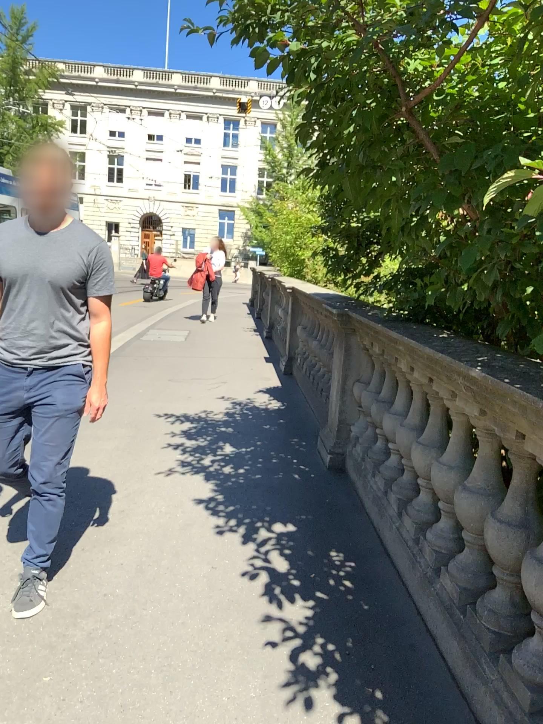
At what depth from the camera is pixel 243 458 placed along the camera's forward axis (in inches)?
162

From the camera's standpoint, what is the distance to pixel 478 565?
2102 millimetres

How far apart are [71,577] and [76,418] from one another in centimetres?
71

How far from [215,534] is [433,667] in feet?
4.05

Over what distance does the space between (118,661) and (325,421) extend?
3.03m

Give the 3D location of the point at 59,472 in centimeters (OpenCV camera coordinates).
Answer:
(-84, 44, 237)

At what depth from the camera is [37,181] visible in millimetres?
2162

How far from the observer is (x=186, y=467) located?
3.88m

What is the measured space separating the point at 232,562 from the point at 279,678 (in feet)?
2.52

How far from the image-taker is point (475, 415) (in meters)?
2.04

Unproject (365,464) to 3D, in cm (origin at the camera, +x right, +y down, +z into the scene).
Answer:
(55, 62, 358)

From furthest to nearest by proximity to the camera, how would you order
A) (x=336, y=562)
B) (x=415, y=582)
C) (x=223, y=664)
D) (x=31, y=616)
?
(x=336, y=562)
(x=415, y=582)
(x=31, y=616)
(x=223, y=664)

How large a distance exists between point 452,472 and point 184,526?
142 centimetres

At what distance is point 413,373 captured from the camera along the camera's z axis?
8.90ft

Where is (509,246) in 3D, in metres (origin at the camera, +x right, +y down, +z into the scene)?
(0.75, -0.36, 1.90)

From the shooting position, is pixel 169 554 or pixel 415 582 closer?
pixel 415 582

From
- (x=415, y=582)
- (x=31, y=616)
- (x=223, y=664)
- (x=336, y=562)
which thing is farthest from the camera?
(x=336, y=562)

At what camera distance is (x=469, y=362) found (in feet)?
6.30

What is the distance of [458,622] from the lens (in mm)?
2047

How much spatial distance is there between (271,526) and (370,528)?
20.0 inches

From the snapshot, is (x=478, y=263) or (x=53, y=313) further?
(x=53, y=313)

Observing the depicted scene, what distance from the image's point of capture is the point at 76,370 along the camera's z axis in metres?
2.38
